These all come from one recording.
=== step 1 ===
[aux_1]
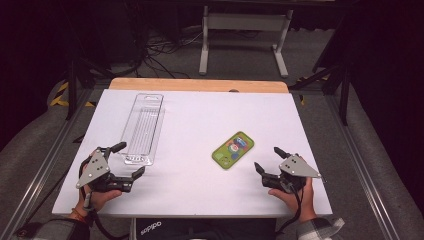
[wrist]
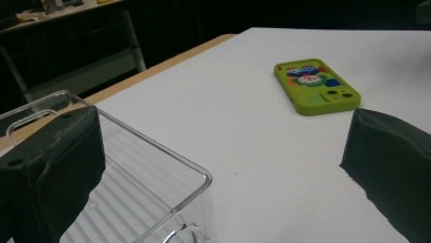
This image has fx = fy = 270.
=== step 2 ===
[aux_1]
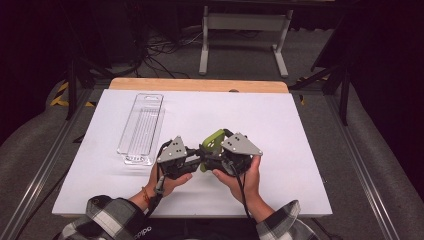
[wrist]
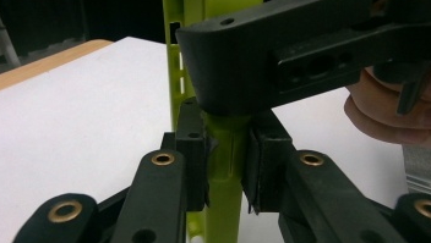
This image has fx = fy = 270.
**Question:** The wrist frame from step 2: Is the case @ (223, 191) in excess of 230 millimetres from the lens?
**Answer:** No

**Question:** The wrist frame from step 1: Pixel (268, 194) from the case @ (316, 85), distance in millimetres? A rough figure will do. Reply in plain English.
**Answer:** Best guess: 196 millimetres.

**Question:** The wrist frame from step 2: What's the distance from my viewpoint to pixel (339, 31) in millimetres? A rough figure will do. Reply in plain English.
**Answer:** 72 millimetres.

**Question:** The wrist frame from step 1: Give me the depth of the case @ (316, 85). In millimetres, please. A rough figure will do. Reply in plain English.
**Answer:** 362 millimetres, roughly.

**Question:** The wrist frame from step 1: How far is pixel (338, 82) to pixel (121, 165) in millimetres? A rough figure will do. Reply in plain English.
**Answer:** approx 292 millimetres

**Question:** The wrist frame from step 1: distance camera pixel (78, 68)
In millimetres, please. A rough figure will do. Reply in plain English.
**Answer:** Looks like 1670 millimetres.

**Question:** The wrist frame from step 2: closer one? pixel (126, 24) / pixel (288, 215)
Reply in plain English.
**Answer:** Pixel (288, 215), I think.

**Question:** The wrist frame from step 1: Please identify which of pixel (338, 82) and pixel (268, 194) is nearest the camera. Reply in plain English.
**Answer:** Pixel (268, 194) is closer to the camera.

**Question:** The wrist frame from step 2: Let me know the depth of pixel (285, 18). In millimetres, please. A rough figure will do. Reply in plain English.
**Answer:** Around 64 millimetres.

